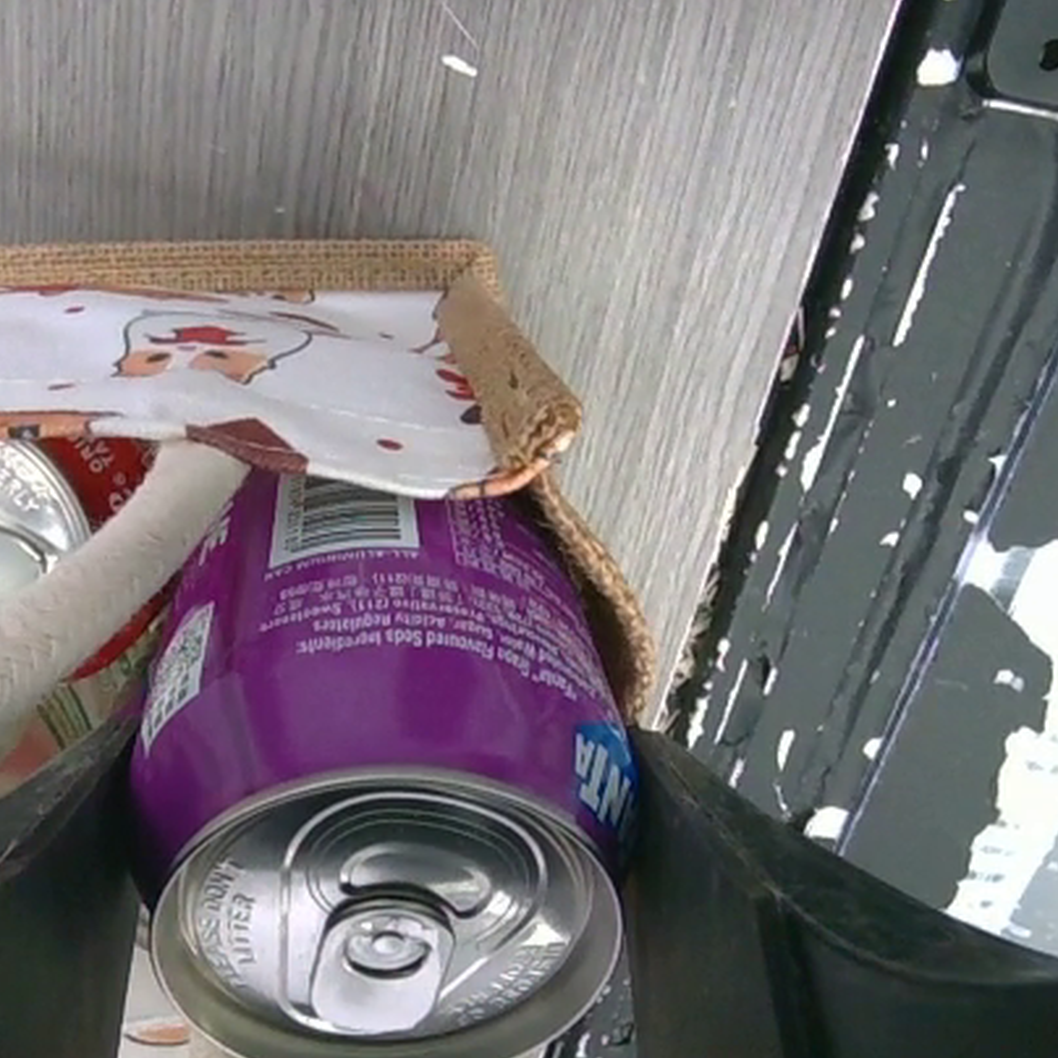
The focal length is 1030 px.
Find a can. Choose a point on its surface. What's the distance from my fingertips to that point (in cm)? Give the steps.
Where the fingertips would meet: at (376, 747), depth ≈ 14.9 cm
Can: at (383, 781), depth ≈ 10.3 cm
Ahead = object depth - fingertip depth = 10.3 - 14.9 = -4.6 cm
Right of the fingertips ≈ 0.1 cm
Down from the fingertips ≈ -0.2 cm
Straight-line distance = √(ahead² + right² + down²) = √((-4.6)² + 0.1² + (-0.2)²) = 4.6 cm
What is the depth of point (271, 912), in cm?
11.6
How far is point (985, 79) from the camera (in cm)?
23.3
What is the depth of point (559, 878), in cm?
11.5
